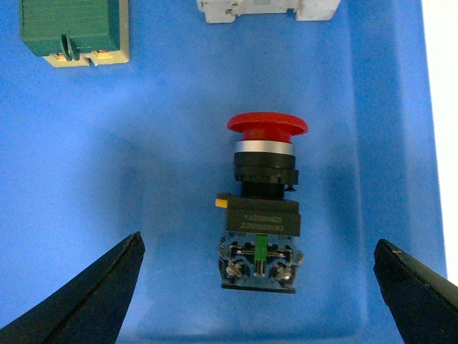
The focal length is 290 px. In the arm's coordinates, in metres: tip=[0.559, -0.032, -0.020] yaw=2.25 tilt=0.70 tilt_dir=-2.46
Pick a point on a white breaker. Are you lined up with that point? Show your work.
White breaker: pixel (220, 11)
Spot straight below the gripper: (249, 235)
Error right in the image ≈ -0.015 m
Error up in the image ≈ 0.119 m
Image right, in the arm's axes = (cos(yaw), sin(yaw)) = (cos(2.25), sin(2.25)) = (-0.628, 0.778)
Image up, in the arm's axes = (-sin(yaw), cos(yaw)) = (-0.778, -0.628)
Move = error right * image right + error up * image up = -0.015 * (-0.628, 0.778) + 0.119 * (-0.778, -0.628) = (-0.083, -0.086) m
New position = tip + move = (0.559, -0.032) + (-0.083, -0.086) = (0.476, -0.118) m
Distance to move = sqrt((-0.083)^2 + (-0.086)^2) = 0.120 m
Lined up (within 0.02 m)? 0.120 >= 0.02, so no
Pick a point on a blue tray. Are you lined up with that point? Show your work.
Blue tray: pixel (115, 150)
Spot straight below the gripper: (249, 235)
Error right in the image ≈ -0.072 m
Error up in the image ≈ 0.045 m
Image right, in the arm's axes = (cos(yaw), sin(yaw)) = (cos(2.25), sin(2.25)) = (-0.628, 0.778)
Image up, in the arm's axes = (-sin(yaw), cos(yaw)) = (-0.778, -0.628)
Move = error right * image right + error up * image up = -0.072 * (-0.628, 0.778) + 0.045 * (-0.778, -0.628) = (0.010, -0.084) m
New position = tip + move = (0.559, -0.032) + (0.010, -0.084) = (0.569, -0.116) m
Distance to move = sqrt(0.010^2 + (-0.084)^2) = 0.085 m
Lined up (within 0.02 m)? 0.085 >= 0.02, so no
